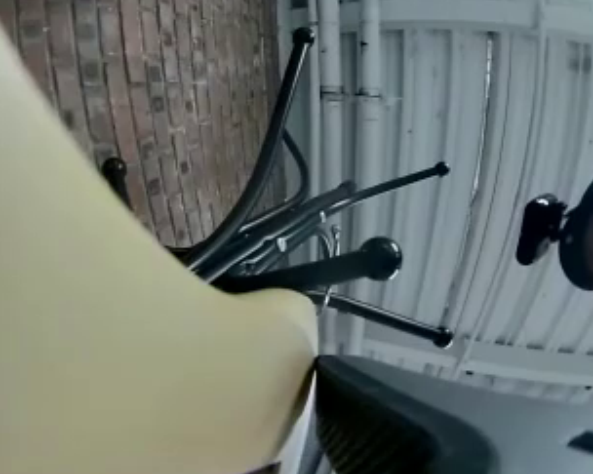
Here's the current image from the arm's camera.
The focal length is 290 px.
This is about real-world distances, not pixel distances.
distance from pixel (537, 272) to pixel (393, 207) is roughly 95.6cm
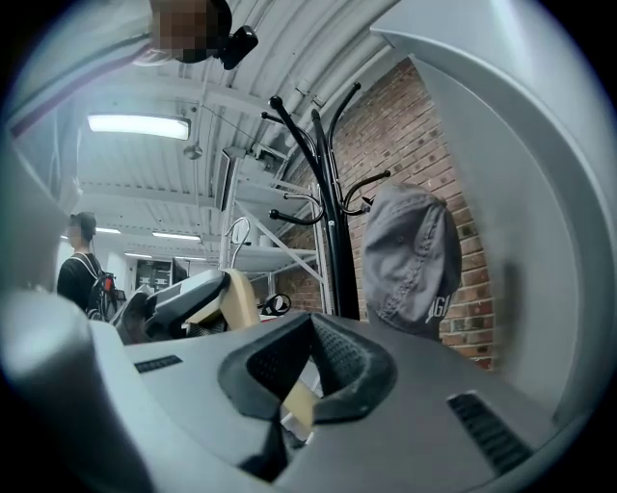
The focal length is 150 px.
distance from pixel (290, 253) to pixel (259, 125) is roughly 154.9cm
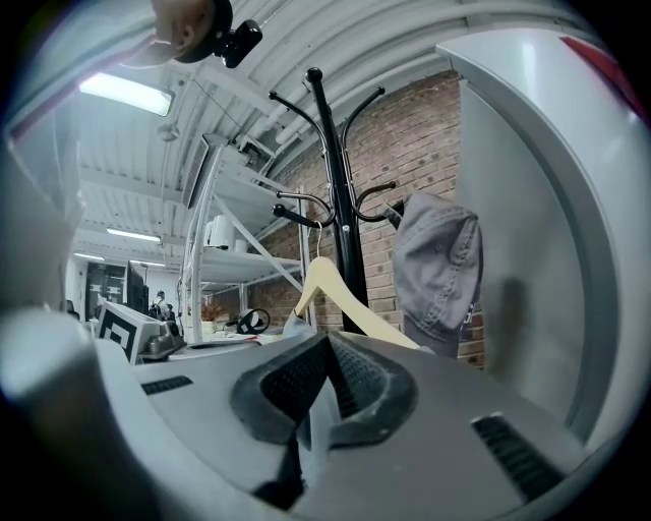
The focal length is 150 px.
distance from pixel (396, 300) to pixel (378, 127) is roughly 107.8cm
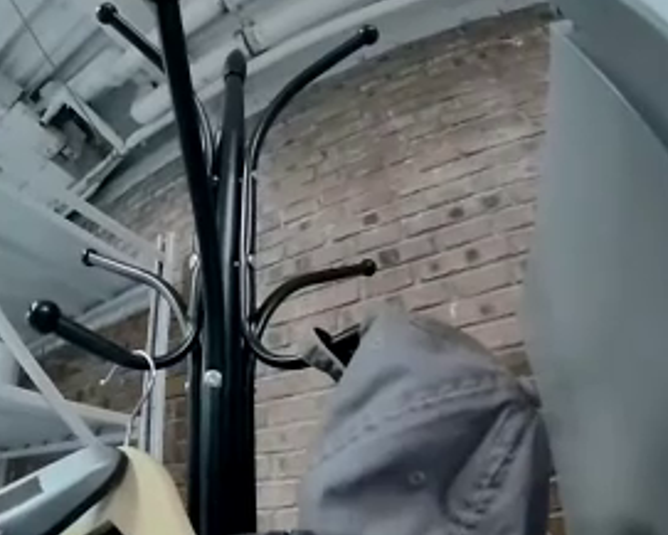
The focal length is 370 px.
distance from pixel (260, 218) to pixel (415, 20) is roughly 83.7cm
